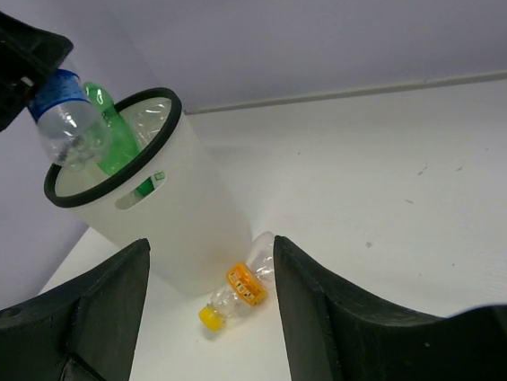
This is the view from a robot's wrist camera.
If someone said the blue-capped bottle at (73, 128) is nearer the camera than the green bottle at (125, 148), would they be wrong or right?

right

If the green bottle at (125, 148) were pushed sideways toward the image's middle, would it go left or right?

right

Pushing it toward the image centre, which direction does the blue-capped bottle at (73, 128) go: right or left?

right

